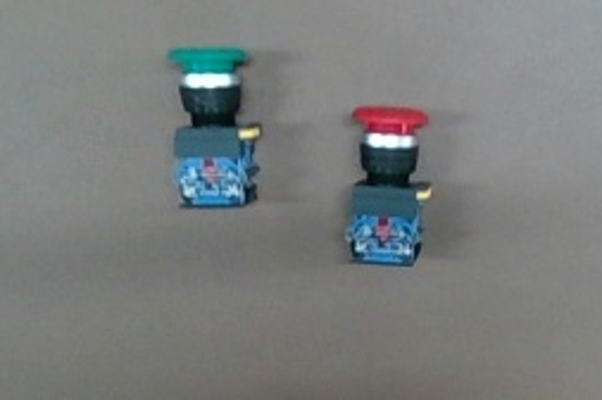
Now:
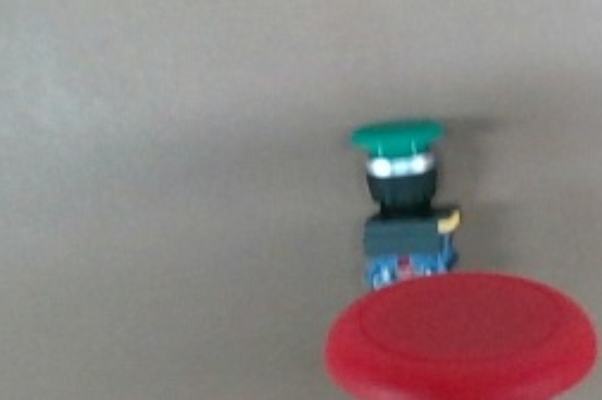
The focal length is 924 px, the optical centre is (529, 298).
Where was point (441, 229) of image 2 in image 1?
[243, 137]
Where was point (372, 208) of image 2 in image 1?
[183, 116]
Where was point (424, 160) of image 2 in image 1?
[232, 78]
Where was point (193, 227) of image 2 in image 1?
[21, 133]
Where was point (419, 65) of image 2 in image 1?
[232, 3]
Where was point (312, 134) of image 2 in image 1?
[135, 56]
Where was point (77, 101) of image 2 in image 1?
out of view
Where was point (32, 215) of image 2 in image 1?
out of view
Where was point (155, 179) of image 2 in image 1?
out of view
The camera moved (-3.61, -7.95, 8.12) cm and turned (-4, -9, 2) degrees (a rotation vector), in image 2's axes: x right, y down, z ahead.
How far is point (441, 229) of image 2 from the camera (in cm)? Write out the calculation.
In image 1: (243, 137)
Lens distortion: small
Corrected for the turn = (243, 137) rotated by (4, 9, -2) degrees = (387, 84)
Disparity in y = 84 - 229 = -145 px
Pixels from centre = 84 - 298 = -214 px
Depth = (focal length * move down - pixels from centre * move ahead) / disparity = (924 * (-7.95) - (-214) * 8.12) / (-145) = (-7345.8 - (-1737.68)) / (-145) = -5608.12 / (-145) = 38.7 cm
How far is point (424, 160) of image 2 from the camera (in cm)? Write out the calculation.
In image 1: (232, 78)
Lens distortion: small
Corrected for the turn = (232, 78) rotated by (4, 9, -2) degrees = (373, 26)
Disparity in y = 26 - 160 = -134 px
Pixels from centre = 26 - 298 = -272 px
Depth = (focal length * move down - pixels from centre * move ahead) / disparity = (924 * (-7.95) - (-272) * 8.12) / (-134) = (-7345.8 - (-2208.64)) / (-134) = -5137.16 / (-134) = 38.3 cm
